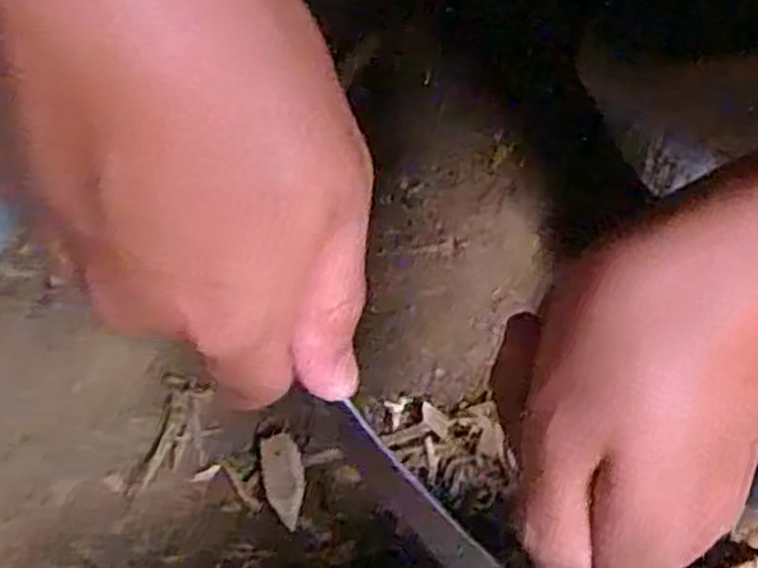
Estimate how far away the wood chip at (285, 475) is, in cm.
36.5
